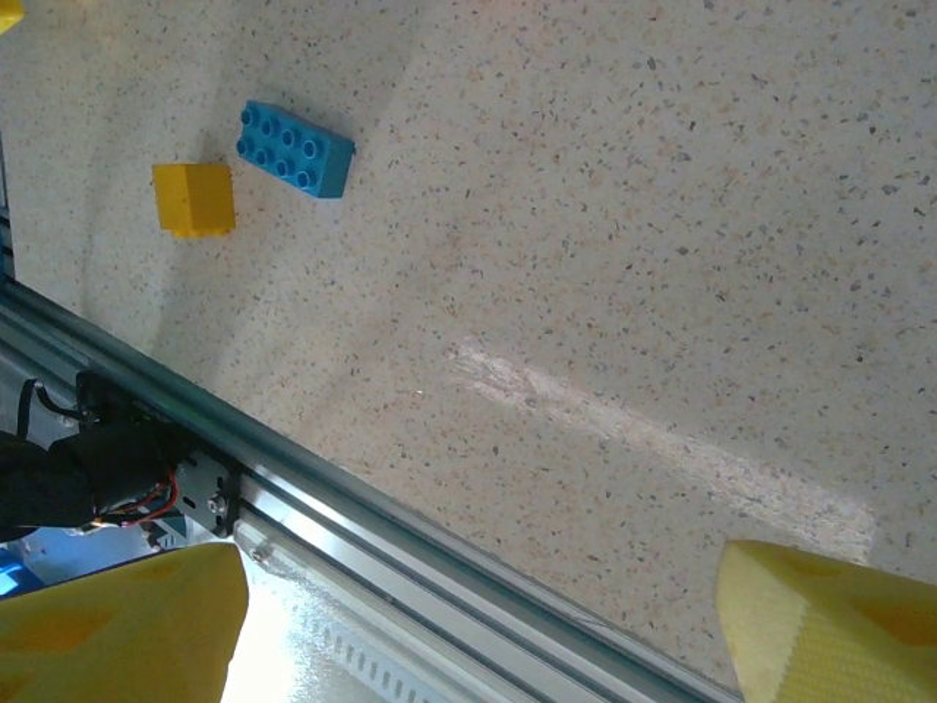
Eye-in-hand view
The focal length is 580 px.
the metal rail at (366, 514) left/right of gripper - left
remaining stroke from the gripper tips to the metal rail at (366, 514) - 8.8 in
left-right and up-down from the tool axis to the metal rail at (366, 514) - left: 2.8 in and down: 7.4 in
